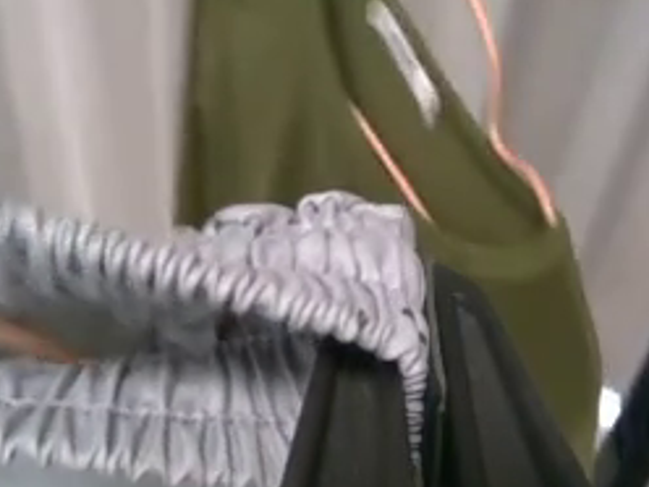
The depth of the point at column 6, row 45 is 1316 millimetres.
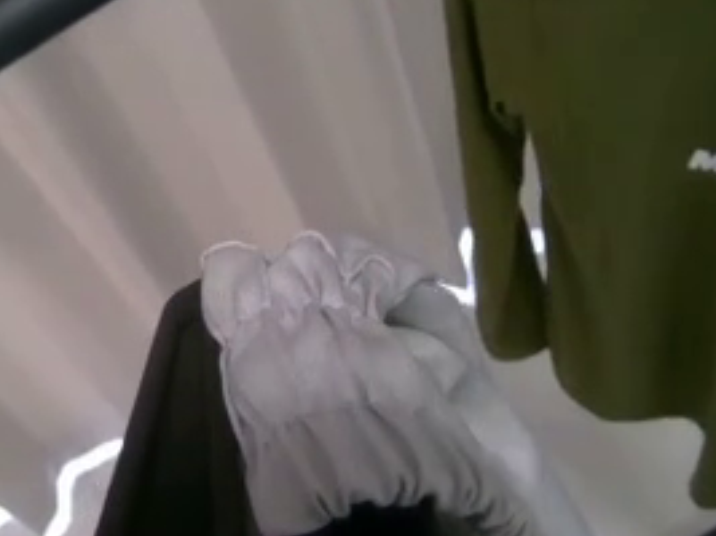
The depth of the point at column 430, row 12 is 1260 millimetres.
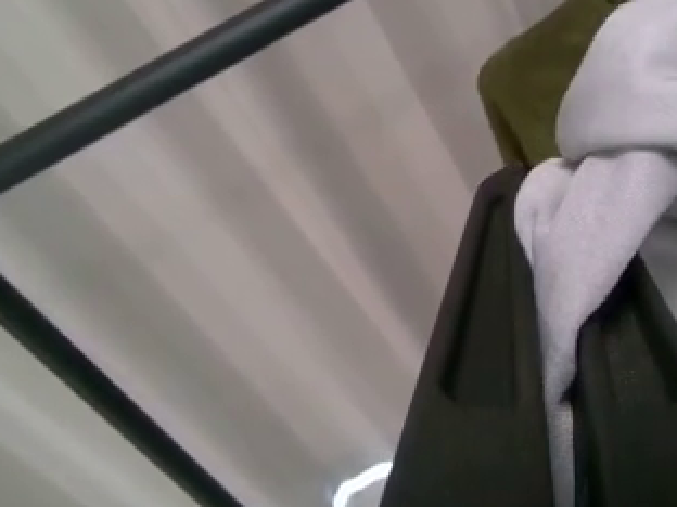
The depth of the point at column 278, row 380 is 1446 millimetres.
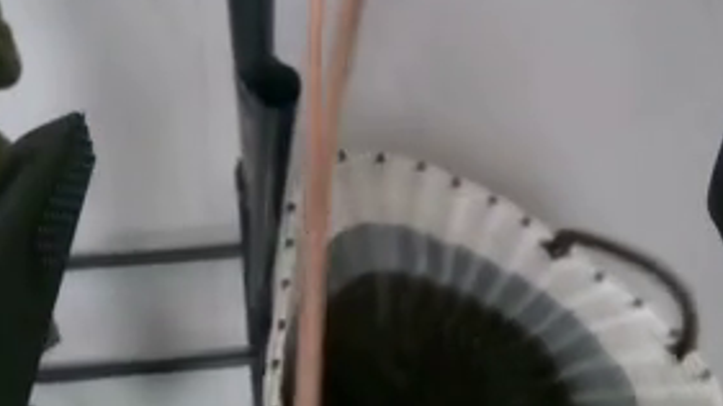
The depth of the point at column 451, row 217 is 789 millimetres.
